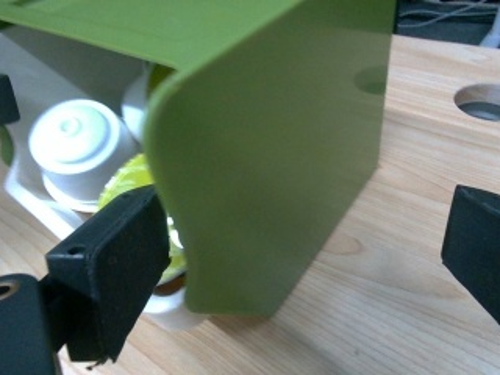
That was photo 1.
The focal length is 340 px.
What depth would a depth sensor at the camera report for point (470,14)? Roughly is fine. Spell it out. One thousand five hundred seventy-four millimetres.
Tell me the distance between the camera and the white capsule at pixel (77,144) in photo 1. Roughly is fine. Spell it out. One hundred forty-six millimetres.
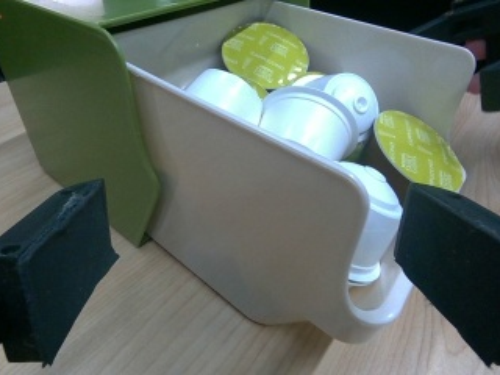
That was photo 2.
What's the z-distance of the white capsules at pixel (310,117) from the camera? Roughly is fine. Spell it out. One hundred fifty-six millimetres.
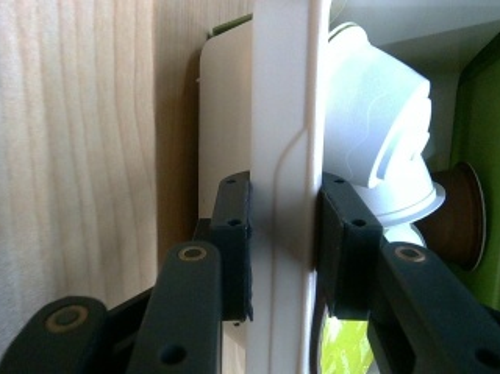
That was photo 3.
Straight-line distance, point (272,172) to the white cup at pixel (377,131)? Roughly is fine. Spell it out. Thirty-five millimetres.
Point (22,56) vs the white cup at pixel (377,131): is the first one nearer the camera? Yes.
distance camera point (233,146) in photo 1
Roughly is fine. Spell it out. Ninety-three millimetres.
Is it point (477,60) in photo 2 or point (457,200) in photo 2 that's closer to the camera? Point (457,200) in photo 2.
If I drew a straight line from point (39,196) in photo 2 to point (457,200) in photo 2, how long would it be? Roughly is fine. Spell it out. Two hundred forty-eight millimetres.
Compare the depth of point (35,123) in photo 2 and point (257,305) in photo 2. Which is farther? Point (35,123) in photo 2.
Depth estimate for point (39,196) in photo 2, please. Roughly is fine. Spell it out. Two hundred twenty-nine millimetres.
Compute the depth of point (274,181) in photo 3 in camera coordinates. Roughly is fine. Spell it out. Eighty-six millimetres.
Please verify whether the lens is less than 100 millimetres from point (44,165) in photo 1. No.
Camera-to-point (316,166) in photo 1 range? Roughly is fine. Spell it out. One hundred thirty-nine millimetres.
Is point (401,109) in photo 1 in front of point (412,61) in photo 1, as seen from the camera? Yes.
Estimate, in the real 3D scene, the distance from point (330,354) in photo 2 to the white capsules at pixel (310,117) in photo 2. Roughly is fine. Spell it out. One hundred fourteen millimetres.
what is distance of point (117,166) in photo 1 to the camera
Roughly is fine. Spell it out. One hundred fifty-four millimetres.
